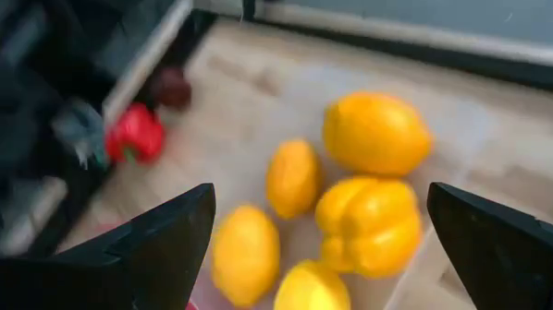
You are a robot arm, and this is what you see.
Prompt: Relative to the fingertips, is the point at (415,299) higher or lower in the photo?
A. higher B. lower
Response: B

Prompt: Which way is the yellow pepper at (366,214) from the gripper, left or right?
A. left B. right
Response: B

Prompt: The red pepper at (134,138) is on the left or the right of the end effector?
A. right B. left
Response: B

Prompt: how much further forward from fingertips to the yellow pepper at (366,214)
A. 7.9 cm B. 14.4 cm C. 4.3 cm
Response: A

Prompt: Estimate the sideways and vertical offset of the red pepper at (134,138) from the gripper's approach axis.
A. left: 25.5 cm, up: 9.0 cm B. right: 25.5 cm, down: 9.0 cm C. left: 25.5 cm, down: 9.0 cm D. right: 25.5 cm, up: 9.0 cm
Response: C

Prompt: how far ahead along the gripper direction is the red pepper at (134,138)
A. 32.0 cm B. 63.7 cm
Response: A

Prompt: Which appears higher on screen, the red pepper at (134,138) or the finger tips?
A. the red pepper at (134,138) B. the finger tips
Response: A

